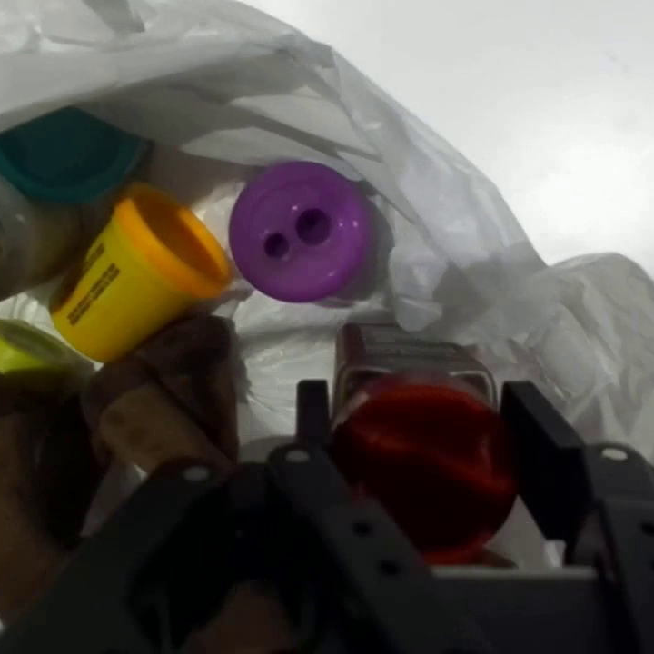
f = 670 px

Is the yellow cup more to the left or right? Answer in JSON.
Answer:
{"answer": "left"}
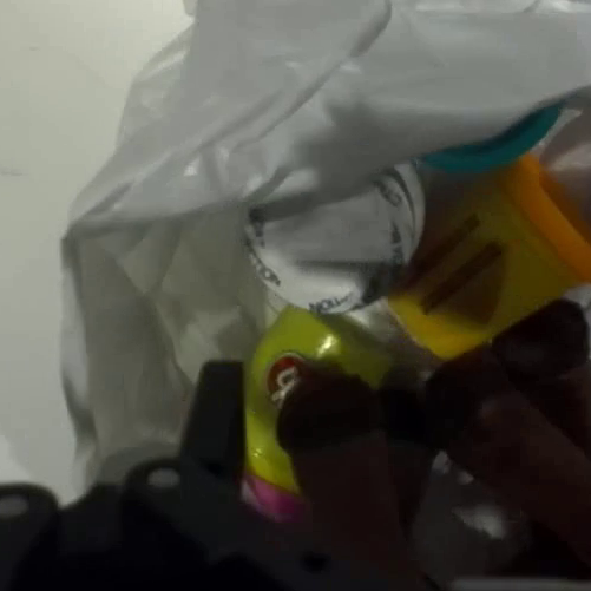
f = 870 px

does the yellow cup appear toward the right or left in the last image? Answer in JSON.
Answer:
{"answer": "right"}
